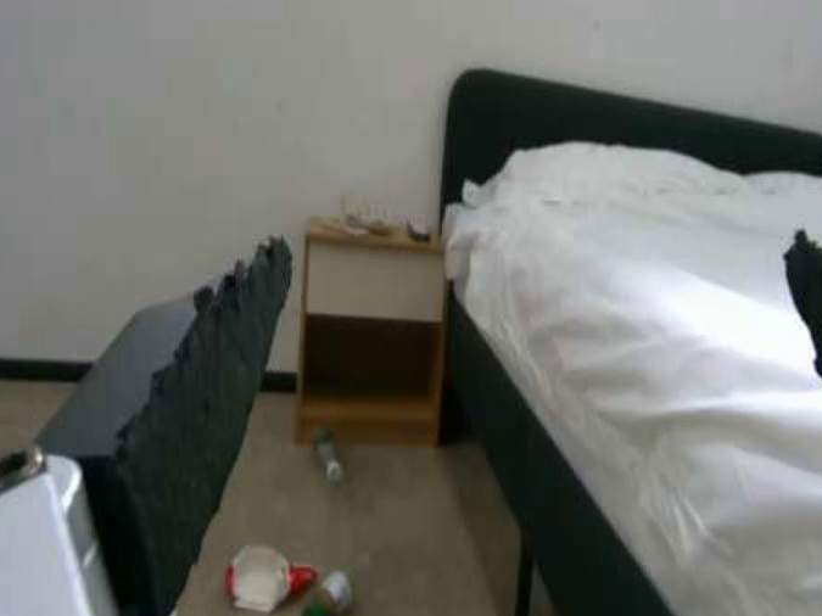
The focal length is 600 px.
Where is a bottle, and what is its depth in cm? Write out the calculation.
Position in the image: (325, 443)
Edges: (320, 429), (335, 485)
Apparent size = √((335 − 320)² + (485 − 429)²) = 58 px
Real size ≈ 15.5 cm
Depth = focal length × real size / apparent size = 600 × 15.5 / 58 = 160.3 cm
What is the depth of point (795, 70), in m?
2.183
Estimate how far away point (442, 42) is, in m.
1.879
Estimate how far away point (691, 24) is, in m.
2.065
